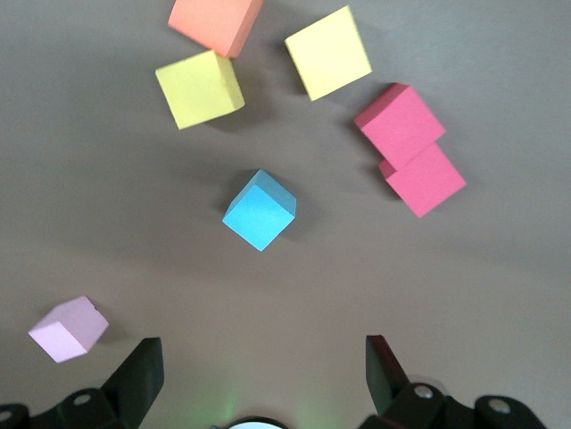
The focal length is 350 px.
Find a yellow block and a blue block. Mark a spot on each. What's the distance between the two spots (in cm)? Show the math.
Yellow block: at (327, 53), depth ≈ 31.2 cm
Blue block: at (262, 209), depth ≈ 38.0 cm
Gap in the image plane ≈ 15.5 cm
Depth gap = 38.0 - 31.2 = 6.8 cm
Total distance = √(gap in the image plane² + depth gap²) = √(15.5² + 6.8²) = 16.9 cm
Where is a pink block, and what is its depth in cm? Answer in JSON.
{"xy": [70, 330], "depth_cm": 48.4}
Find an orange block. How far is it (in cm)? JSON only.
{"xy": [219, 24], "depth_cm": 31.2}
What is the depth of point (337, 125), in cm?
39.8
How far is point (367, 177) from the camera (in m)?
0.420
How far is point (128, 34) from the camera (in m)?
0.373
